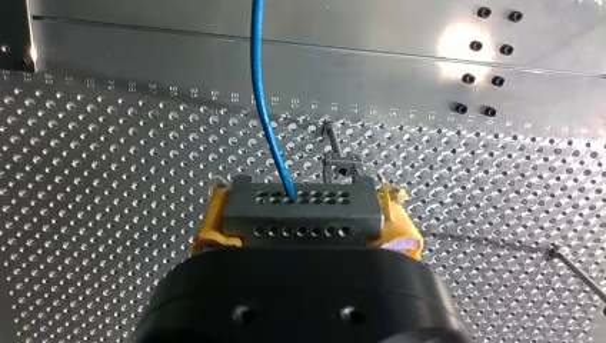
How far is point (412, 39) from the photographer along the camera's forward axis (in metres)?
0.426

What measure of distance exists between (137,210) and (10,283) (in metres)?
0.191

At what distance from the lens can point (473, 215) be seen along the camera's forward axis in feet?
1.637

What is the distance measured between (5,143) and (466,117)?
49.6 cm

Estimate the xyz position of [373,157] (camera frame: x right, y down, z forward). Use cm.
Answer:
(7.6, -2.8, 47.3)

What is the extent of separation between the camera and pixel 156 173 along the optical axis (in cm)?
47.5

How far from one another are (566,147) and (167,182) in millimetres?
437

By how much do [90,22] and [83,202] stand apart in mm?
194

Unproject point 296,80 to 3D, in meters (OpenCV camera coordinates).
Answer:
(-0.008, -0.105, 0.442)

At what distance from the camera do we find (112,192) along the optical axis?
47.4 cm

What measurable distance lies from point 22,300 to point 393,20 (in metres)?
0.531

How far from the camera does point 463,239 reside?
1.675ft

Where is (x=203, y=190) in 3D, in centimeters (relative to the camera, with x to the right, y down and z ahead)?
(-11.4, 0.8, 48.6)

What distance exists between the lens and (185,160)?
0.476 meters

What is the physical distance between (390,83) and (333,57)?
0.211 feet

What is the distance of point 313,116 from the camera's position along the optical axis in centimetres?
45.6

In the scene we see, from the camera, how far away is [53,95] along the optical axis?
1.466 ft

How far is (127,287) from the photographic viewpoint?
0.512m
